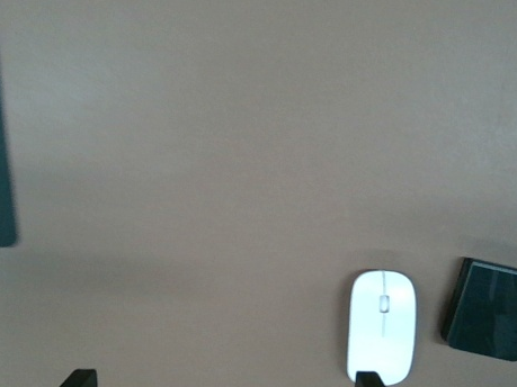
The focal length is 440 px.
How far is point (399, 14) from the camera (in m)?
0.359
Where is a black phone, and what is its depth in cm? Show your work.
Position in the image: (496, 307)
Endpoints: (483, 355), (505, 265)
Apparent size = √((505 - 483)² + (355 - 265)²) = 93 px
Real size ≈ 8.6 cm
Distance from the camera = focal length × real size / apparent size = 440 × 8.6 / 93 = 40.7 cm
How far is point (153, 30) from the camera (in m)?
0.373
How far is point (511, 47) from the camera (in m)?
0.358
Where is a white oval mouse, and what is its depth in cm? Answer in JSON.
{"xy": [384, 325], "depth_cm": 38.1}
